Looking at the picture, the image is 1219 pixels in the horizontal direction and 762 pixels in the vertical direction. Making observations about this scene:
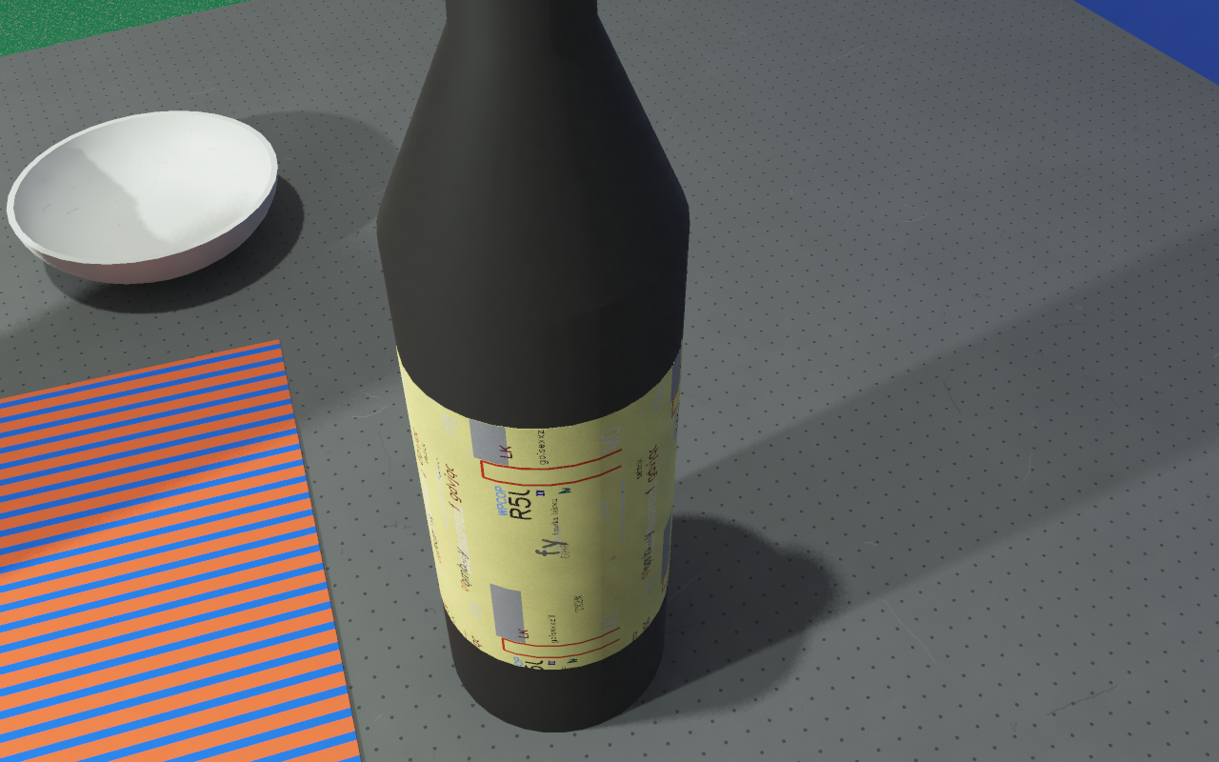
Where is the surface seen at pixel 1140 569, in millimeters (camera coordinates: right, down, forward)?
(199, 70, 433)

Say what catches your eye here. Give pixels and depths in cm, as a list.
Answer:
- bowl (145, 196): 59.2 cm

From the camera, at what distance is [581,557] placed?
12.58 inches

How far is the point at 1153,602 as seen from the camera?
42.3 centimetres

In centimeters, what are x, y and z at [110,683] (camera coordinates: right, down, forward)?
(-17.2, 10.4, 39.9)

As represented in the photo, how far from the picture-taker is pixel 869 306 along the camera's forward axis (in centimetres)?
53.8

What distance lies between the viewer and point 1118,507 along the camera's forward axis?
45.4 cm

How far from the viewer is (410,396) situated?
30.0cm

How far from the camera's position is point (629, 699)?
390 mm

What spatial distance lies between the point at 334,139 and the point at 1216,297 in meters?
0.46

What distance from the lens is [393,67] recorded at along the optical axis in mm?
690

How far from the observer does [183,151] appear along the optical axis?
599 mm

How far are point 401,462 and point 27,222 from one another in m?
0.23

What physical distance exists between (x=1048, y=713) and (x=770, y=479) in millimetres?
133

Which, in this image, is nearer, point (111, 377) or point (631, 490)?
point (631, 490)

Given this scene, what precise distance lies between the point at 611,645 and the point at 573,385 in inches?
4.67

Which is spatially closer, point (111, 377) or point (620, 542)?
point (620, 542)
